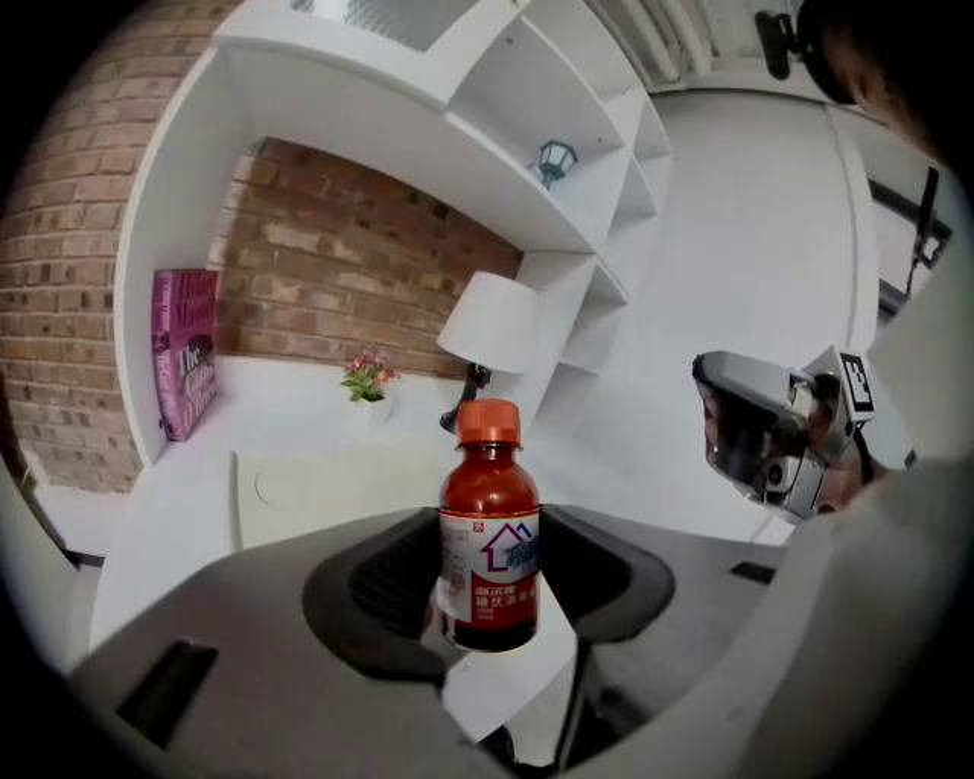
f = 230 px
- longest extent of the lid located at (489, 420): 3.0 cm
- the lid located at (489, 420) breadth: 2.0 cm
- the bottle depth value: 9.6 cm
